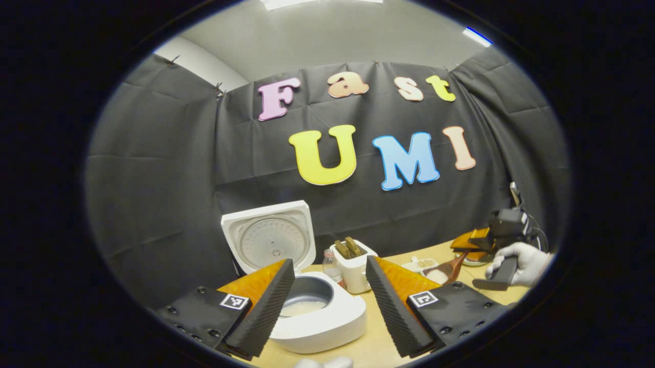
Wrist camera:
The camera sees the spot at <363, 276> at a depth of 50.0 centimeters.
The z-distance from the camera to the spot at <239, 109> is 92.6 centimeters.
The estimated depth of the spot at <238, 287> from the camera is 8.1 centimeters.
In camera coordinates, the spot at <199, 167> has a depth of 76.2 centimeters.
